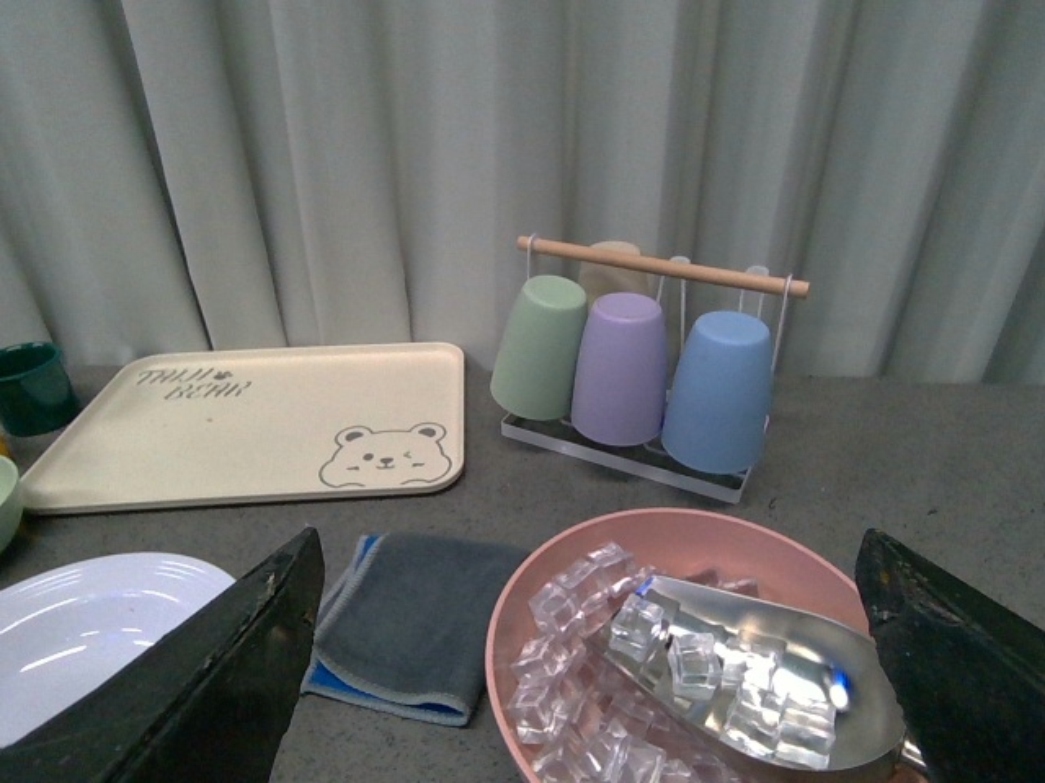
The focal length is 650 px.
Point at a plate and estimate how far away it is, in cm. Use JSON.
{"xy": [270, 424], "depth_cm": 64.8}
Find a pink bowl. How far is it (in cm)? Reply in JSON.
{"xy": [683, 542], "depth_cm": 39.0}
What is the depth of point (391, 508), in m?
0.547
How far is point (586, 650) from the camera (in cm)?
34.8
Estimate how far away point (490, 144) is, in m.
0.624
